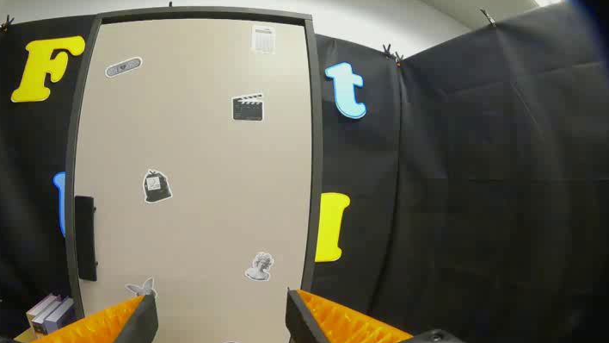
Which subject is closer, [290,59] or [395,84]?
[290,59]

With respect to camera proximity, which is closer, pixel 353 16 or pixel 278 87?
pixel 278 87

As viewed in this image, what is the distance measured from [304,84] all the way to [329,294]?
2.627 ft

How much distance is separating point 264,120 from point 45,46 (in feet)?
3.179

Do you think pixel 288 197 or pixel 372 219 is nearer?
pixel 288 197

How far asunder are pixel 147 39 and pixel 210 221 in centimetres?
30.7

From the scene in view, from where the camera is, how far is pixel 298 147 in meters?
0.323

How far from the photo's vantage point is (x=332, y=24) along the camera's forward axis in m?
0.850

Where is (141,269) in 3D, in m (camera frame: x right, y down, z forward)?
(-0.200, 0.145, 0.263)

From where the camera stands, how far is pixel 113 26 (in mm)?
256

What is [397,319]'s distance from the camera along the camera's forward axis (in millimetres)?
737

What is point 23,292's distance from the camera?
412 mm

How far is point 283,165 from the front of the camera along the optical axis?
1.042 ft

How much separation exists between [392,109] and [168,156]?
827 mm

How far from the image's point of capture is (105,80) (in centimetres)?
25.7

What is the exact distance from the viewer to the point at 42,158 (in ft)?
1.719

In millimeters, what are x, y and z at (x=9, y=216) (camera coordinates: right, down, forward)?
(-974, 169, 415)

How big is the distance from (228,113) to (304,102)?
0.327ft

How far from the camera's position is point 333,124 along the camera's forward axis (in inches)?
32.57

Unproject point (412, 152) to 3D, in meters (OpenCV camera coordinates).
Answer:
(0.400, -0.077, 0.858)

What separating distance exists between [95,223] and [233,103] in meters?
0.255
